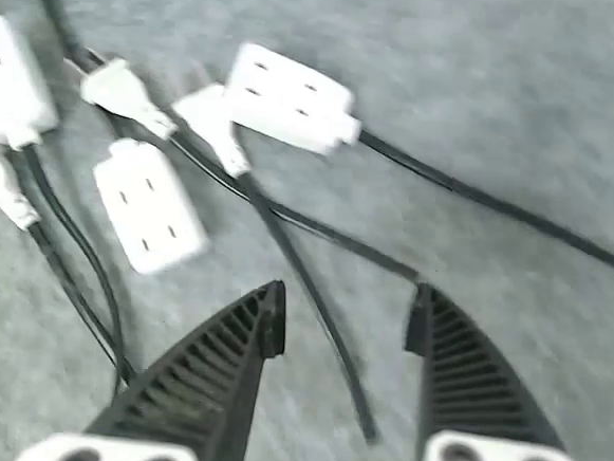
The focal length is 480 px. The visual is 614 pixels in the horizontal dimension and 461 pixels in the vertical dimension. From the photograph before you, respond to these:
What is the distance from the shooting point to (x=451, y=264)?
0.714ft

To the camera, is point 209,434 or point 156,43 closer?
point 209,434

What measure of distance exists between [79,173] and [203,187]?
6.0 centimetres

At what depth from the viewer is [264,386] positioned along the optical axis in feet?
0.707

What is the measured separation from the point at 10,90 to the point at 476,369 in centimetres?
22.3

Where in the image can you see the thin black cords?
(293, 255)

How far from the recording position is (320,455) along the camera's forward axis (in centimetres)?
21.1

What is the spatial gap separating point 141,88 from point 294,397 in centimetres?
15.4

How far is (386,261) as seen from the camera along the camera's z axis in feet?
0.712

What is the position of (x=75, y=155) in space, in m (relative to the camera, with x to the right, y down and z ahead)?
(-0.109, -0.035, 0.228)

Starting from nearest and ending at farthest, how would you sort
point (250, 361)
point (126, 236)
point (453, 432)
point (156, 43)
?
1. point (453, 432)
2. point (250, 361)
3. point (126, 236)
4. point (156, 43)

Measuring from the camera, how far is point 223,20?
24.2 centimetres

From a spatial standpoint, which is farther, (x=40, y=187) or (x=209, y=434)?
(x=40, y=187)

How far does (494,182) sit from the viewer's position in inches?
8.76

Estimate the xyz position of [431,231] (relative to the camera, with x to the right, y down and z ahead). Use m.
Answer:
(0.057, 0.000, 0.219)

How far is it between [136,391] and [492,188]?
0.605 feet

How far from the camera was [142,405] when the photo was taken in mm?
87

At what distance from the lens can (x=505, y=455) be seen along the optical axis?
0.244 ft
